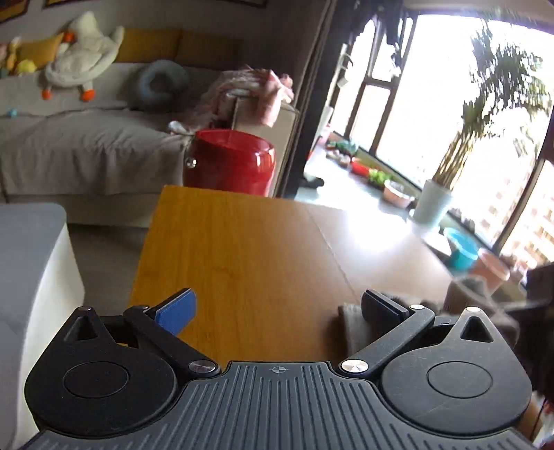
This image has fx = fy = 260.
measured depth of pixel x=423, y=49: 2.06 metres.
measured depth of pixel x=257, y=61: 1.38 metres.
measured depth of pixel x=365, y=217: 0.54 metres.
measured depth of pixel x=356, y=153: 3.17 metres.
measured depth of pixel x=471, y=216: 1.78 metres.
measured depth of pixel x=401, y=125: 2.59 metres.
